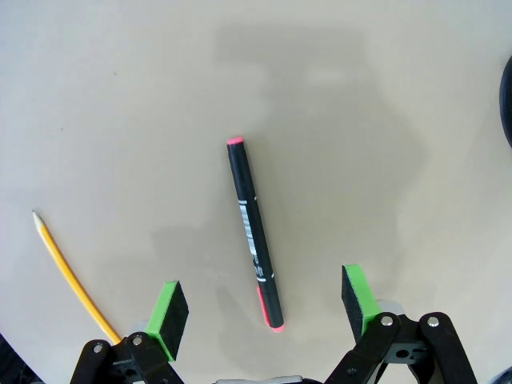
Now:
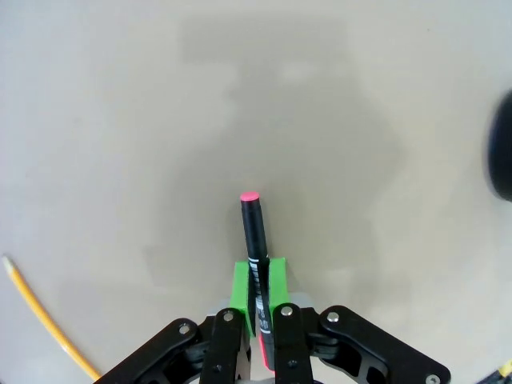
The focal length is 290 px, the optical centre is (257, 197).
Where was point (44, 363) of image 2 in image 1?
[65, 332]
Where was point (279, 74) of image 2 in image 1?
[307, 33]
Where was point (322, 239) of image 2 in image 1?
[349, 191]
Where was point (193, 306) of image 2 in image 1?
[221, 261]
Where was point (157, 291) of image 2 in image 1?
[186, 244]
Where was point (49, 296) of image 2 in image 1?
[77, 255]
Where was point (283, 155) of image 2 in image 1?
[312, 105]
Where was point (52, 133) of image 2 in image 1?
[94, 89]
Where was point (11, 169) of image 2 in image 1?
[50, 127]
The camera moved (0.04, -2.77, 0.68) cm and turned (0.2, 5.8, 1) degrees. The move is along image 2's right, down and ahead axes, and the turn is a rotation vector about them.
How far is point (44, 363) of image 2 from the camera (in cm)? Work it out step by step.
Match in image 1: (65, 332)
Lens distortion: too large to triangulate
Depth ≈ 20.8 cm
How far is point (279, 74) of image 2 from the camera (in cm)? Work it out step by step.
Match in image 1: (307, 33)
Lens distortion: too large to triangulate
Depth ≈ 12.8 cm
